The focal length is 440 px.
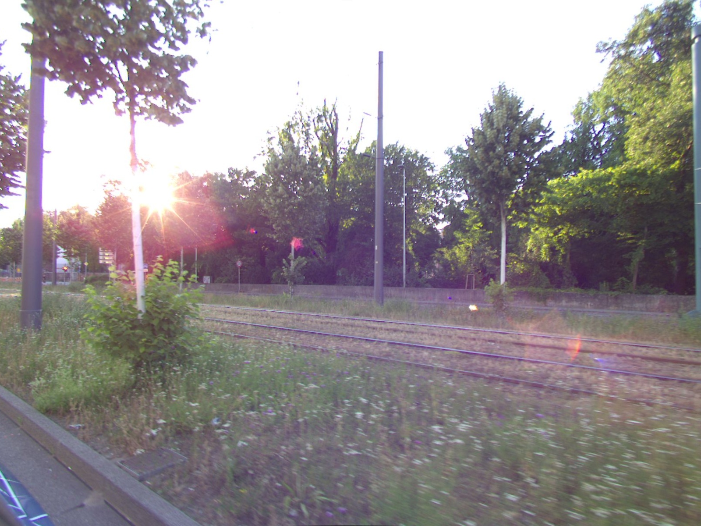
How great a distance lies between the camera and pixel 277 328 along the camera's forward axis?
10.4 meters

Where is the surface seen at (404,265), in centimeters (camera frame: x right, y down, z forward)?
(398, 18, 3246)

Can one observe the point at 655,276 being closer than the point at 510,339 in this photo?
No

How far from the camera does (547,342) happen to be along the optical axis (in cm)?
846

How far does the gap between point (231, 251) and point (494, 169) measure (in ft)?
115

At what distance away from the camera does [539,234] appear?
24615 mm

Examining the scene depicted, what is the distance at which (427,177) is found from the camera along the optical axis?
101ft

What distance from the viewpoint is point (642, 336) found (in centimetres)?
946

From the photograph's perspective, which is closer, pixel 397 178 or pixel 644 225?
pixel 644 225

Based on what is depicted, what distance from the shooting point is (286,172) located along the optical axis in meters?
19.6

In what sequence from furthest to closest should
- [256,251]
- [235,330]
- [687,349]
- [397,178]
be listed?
[256,251], [397,178], [235,330], [687,349]

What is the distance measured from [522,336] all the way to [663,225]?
1964 cm

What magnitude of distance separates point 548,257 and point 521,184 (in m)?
12.4

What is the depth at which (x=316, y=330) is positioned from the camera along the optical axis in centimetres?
1011

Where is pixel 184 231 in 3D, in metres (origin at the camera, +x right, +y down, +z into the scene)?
(-9.97, -1.82, 26.27)

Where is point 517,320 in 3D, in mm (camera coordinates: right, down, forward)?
(4457, 1500, 11706)

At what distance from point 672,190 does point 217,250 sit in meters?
37.5

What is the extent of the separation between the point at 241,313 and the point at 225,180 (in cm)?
3103

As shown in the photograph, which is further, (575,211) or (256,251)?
(256,251)

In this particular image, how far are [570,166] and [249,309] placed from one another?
11.9 metres

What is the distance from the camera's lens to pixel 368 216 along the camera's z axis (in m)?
30.9

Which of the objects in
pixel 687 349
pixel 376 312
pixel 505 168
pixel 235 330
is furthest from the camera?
pixel 376 312

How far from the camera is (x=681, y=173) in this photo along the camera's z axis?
24564 mm
